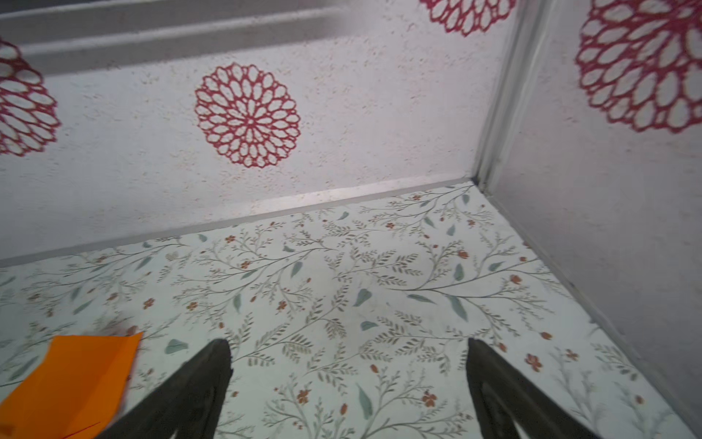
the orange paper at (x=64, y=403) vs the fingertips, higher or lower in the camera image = lower
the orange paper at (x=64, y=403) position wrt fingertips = left 0.326 m / down 0.222 m / forward 0.102 m
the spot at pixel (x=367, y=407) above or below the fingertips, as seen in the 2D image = below
